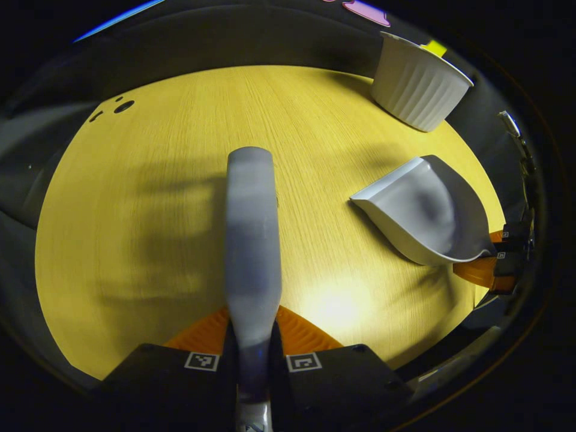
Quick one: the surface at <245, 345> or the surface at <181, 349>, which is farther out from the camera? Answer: The surface at <245, 345>
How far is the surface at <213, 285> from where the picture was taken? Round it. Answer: ~0.15 m
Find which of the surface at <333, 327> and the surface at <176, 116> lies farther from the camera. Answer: The surface at <176, 116>
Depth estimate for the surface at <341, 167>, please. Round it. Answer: ~0.22 m
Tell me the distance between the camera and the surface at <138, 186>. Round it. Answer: ~0.17 m
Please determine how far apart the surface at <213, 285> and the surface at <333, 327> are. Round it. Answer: ~0.12 m
